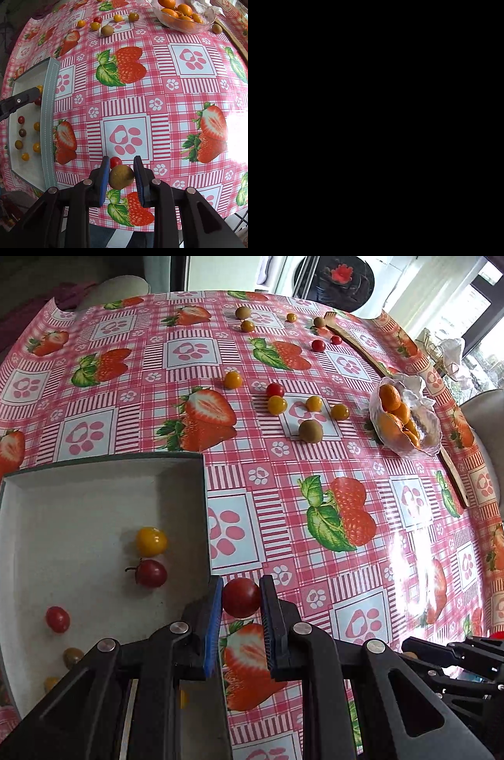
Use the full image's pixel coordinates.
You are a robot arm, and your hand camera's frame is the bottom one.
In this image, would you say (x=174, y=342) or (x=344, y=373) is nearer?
(x=174, y=342)

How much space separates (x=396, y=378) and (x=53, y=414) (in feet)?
1.758

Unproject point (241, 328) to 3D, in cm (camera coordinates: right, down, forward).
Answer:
(-1.3, -28.4, 29.9)

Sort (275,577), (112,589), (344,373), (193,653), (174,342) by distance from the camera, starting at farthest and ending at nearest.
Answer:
(344,373), (174,342), (275,577), (112,589), (193,653)

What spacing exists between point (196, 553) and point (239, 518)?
1.94 inches

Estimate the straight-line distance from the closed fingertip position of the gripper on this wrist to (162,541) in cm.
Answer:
7.7

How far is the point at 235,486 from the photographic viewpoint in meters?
0.220

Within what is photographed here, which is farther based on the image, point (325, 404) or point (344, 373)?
point (344, 373)

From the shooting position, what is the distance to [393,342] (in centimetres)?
40.7

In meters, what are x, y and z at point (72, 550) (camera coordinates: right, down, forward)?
(-0.157, 0.035, 0.165)

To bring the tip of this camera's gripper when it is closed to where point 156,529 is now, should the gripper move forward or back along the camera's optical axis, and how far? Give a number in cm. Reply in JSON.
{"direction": "forward", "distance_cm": 4.4}

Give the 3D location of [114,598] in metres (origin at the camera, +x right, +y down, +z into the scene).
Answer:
(-0.112, 0.073, 0.162)

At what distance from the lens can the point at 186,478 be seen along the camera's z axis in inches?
8.08

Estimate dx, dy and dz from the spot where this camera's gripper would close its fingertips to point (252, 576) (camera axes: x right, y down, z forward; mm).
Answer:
(6, 17, 70)

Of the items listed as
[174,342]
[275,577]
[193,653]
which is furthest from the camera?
[174,342]

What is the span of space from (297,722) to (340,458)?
288 millimetres

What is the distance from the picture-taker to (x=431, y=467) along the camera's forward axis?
304 mm

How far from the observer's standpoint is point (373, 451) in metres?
0.276

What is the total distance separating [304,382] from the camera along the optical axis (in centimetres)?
29.0

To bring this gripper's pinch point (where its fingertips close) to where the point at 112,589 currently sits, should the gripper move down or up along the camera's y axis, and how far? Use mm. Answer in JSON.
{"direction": "down", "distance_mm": 25}

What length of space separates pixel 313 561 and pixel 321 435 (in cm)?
12.9

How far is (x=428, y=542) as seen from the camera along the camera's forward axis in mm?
255

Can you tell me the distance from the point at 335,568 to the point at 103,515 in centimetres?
22.0

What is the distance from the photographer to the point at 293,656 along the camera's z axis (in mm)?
66

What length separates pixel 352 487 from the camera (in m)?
0.250

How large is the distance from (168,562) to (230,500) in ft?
0.257

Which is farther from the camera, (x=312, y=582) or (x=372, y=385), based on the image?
(x=372, y=385)
